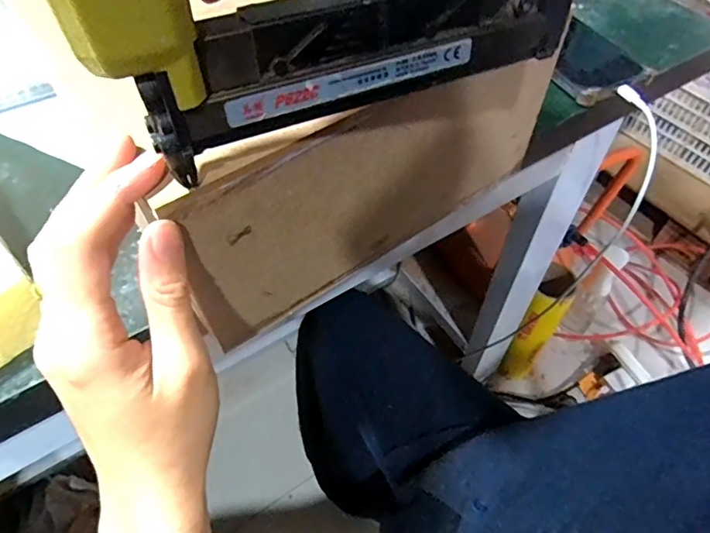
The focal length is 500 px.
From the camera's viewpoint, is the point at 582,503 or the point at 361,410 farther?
the point at 361,410

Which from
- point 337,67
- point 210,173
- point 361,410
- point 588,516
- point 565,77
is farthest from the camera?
point 361,410

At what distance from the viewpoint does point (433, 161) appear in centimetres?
30.3

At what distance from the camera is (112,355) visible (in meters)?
0.190

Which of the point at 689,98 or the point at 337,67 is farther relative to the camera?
the point at 689,98

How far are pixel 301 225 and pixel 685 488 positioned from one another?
0.902 ft

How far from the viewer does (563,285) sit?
0.877 m

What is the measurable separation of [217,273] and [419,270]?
79.9 centimetres

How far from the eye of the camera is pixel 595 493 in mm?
368

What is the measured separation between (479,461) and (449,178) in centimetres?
27.1

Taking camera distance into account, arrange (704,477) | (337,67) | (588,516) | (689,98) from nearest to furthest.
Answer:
1. (337,67)
2. (704,477)
3. (588,516)
4. (689,98)

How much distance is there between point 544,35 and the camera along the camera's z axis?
0.213 m

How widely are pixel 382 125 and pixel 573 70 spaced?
282 millimetres

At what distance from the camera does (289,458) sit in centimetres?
96.6

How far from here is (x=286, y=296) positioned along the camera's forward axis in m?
0.293

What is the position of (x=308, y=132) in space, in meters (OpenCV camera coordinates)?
(-0.020, -0.059, 0.219)

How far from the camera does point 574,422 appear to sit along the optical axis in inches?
15.75

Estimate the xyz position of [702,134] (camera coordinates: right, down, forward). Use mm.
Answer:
(817, -311, 1175)

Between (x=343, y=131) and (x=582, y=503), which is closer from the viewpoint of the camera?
(x=343, y=131)

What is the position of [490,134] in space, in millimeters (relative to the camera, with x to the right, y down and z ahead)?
(87, -85, 322)

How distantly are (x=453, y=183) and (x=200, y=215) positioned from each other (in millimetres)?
180

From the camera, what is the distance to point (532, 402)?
1.035 metres

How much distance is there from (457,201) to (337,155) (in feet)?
0.441
